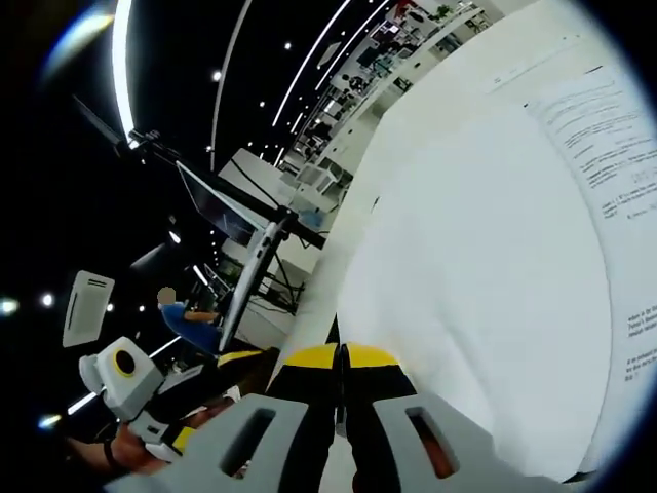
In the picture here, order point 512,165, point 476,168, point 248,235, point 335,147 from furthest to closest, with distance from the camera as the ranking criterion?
point 335,147 → point 248,235 → point 476,168 → point 512,165

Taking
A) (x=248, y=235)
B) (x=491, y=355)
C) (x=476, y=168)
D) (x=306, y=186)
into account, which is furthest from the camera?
(x=306, y=186)

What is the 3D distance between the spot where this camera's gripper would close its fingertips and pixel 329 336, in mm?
160

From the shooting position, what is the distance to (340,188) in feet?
10.569

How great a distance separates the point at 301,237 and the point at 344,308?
0.334 meters

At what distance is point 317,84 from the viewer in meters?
4.290

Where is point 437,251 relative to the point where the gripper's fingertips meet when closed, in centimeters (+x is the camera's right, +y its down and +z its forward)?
(8.7, -6.2, 5.6)

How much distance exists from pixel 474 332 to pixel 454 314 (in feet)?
0.079

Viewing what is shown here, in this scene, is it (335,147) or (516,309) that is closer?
(516,309)

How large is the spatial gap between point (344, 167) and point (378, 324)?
2766 mm

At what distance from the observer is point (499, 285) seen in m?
0.108

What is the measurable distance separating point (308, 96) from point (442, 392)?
6029 millimetres

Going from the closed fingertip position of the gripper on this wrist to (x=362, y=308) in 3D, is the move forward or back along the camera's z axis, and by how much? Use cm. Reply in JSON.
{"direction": "forward", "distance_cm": 11.5}

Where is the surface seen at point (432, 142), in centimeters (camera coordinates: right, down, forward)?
(15.8, -18.0, 30.0)

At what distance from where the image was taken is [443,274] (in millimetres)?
161

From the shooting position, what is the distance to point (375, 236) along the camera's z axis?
31.2cm

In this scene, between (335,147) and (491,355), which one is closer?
(491,355)

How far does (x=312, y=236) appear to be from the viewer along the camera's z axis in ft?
1.931

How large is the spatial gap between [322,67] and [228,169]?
11.408 ft

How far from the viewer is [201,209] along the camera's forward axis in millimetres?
533

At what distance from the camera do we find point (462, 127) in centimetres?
23.7

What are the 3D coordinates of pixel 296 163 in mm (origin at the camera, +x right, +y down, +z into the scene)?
(-1005, -2194, 5060)

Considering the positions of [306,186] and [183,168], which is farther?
[306,186]

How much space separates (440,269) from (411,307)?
0.041 m

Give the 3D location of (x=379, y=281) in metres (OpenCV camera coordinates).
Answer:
(0.048, 0.034, 0.240)

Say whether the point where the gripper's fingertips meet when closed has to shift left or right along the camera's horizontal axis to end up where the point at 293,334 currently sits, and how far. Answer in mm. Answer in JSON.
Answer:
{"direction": "left", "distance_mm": 88}

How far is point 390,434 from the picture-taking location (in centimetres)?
4.2
